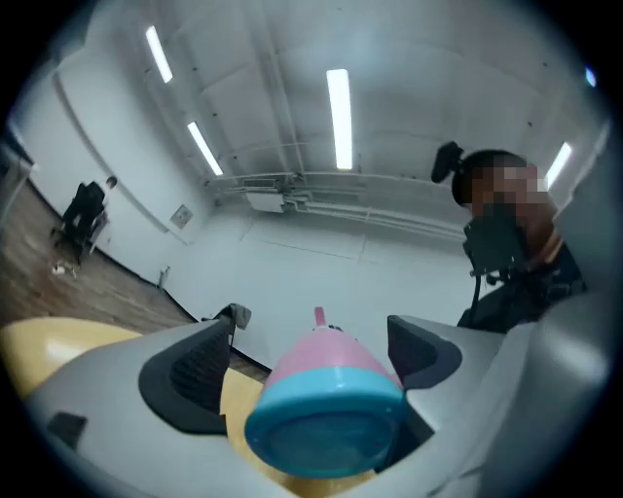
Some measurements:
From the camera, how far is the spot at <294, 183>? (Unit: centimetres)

~359.6cm

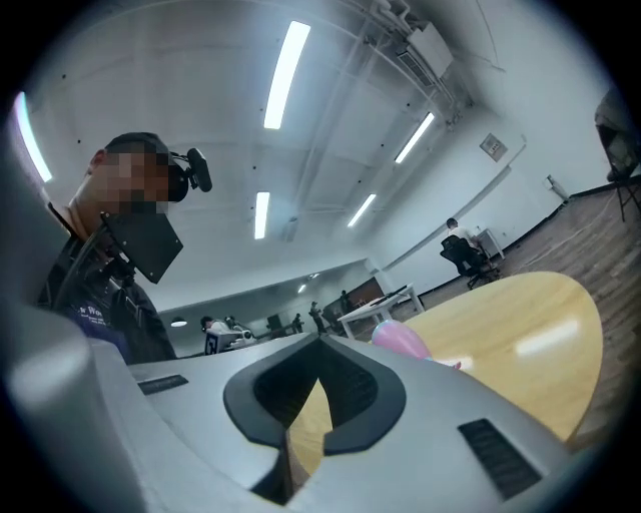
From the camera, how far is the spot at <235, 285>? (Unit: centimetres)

~434.7cm

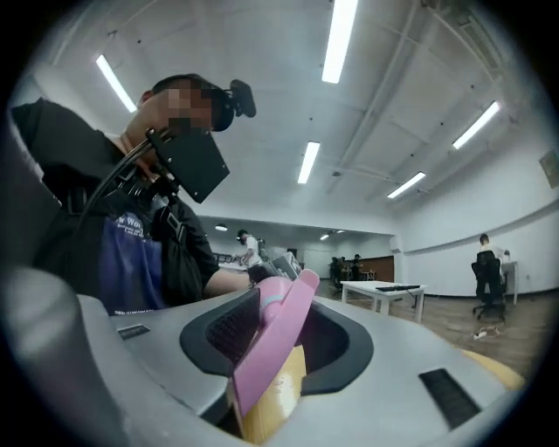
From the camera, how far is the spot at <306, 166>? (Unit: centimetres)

~301.4cm

